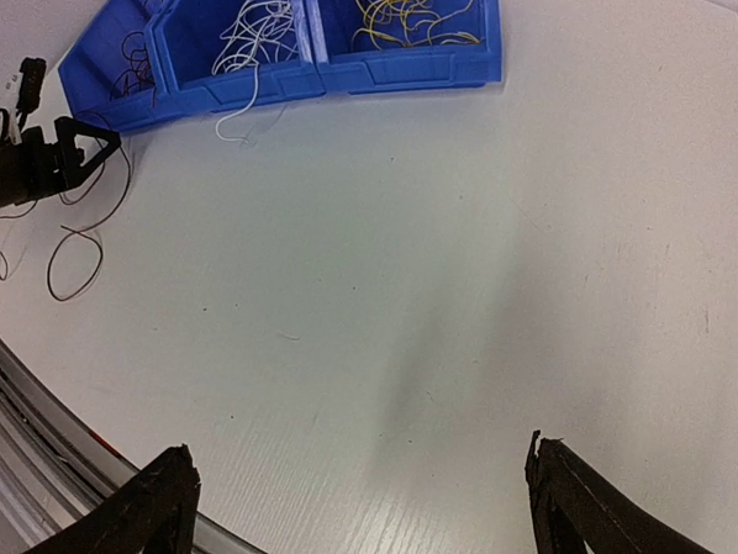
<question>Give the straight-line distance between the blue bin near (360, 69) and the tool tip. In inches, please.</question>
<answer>12.4 in</answer>
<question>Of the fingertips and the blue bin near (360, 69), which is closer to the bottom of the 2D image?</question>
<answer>the fingertips</answer>
